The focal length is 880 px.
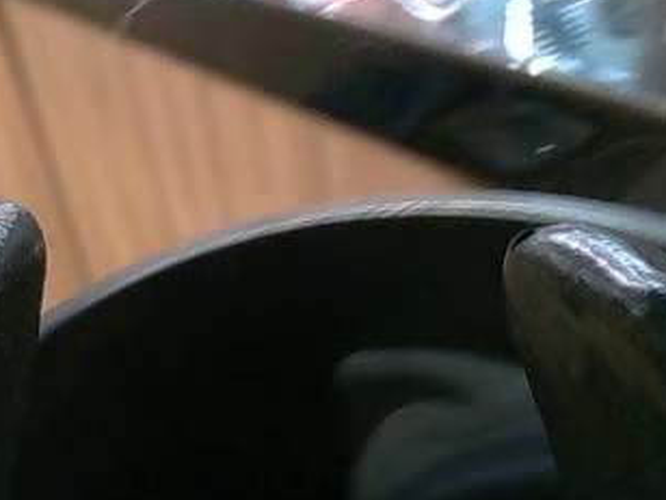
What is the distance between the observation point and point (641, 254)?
0.093m

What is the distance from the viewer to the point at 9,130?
1.060m

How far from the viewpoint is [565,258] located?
96mm

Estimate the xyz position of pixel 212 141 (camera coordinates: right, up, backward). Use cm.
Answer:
(-11.7, 10.5, -84.7)

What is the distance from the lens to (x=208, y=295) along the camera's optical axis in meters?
0.301

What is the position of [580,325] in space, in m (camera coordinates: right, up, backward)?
(0.024, -0.007, -0.092)

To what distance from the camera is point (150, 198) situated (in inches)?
38.22

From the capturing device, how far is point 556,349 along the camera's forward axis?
0.099 meters

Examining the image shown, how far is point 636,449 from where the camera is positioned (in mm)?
82

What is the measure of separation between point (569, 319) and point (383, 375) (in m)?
0.224

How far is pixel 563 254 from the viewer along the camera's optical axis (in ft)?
0.317

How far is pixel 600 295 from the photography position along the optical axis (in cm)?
8.9

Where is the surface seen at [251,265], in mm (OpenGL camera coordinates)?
(-28, -5, -300)

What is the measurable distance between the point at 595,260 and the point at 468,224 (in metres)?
0.194
